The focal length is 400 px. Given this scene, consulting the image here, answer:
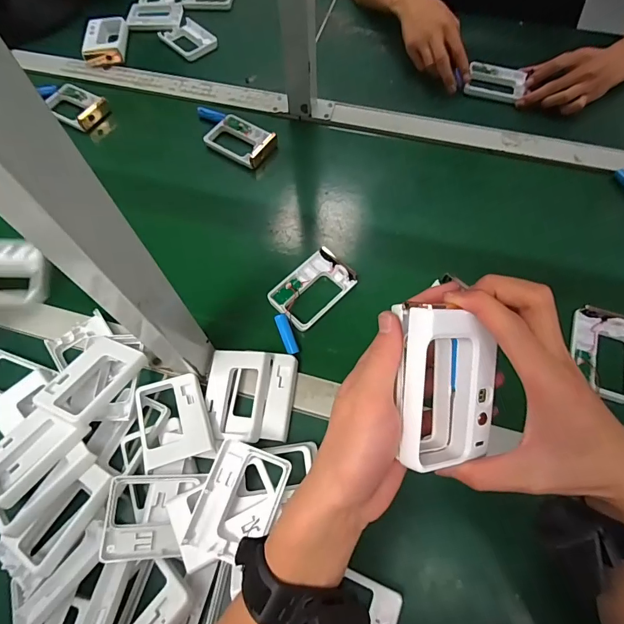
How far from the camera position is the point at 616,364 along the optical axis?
468 mm

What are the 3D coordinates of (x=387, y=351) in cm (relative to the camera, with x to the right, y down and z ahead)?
(4.3, 2.3, 22.8)

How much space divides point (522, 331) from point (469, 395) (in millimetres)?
50

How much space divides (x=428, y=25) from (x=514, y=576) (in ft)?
2.400

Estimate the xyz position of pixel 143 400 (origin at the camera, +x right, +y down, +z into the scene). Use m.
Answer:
(-0.178, 0.094, 0.426)

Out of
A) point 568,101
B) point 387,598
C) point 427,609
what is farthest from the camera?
point 568,101

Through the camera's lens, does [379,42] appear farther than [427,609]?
Yes

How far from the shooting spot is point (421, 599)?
422 mm

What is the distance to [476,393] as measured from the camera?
0.241 meters

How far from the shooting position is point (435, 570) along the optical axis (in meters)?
0.424

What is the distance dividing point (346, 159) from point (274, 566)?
555mm

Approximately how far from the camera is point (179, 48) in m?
0.721

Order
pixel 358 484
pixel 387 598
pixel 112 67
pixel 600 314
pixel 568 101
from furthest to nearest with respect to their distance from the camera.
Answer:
pixel 112 67 → pixel 568 101 → pixel 600 314 → pixel 387 598 → pixel 358 484

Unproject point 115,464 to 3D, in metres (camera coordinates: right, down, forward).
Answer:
(-0.201, 0.156, 0.413)

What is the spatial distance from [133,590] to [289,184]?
52.9 centimetres

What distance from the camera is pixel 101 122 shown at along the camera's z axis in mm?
664

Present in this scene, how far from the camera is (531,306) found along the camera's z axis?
0.228 m

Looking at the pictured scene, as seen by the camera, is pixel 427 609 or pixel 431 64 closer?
pixel 427 609

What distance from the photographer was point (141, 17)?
2.467ft

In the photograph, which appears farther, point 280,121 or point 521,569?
point 280,121

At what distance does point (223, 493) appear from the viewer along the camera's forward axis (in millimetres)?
362

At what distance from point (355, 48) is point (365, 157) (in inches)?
10.20

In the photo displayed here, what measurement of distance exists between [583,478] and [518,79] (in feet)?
2.159
